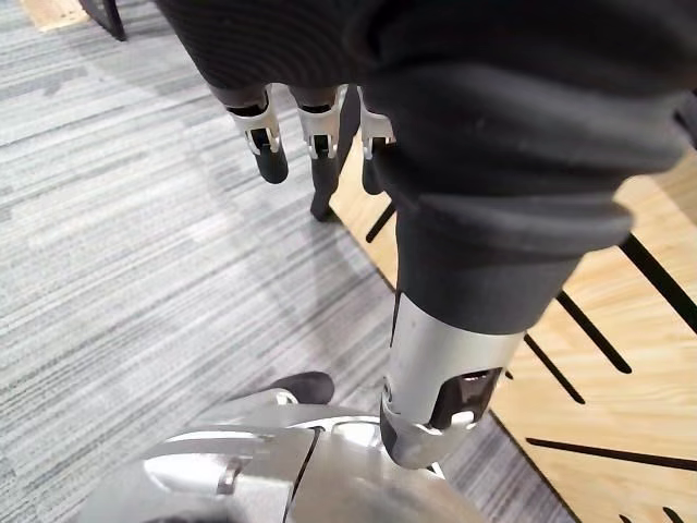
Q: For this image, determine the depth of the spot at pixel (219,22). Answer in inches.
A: 2.7in
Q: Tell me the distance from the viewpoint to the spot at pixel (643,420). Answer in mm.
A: 352mm
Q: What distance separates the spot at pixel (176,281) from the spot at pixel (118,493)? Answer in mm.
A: 415mm
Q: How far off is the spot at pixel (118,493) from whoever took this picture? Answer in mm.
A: 214mm
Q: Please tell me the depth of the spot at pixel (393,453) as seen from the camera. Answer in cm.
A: 11.3cm
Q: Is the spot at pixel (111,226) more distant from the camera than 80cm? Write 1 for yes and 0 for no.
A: 0
